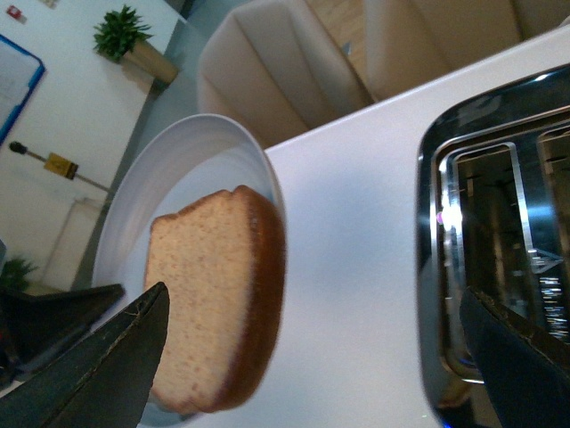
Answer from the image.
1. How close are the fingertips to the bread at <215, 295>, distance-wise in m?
0.096 meters, roughly.
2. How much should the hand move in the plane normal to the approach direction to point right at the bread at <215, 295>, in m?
The gripper should go 0.044 meters left and 0.057 meters down.
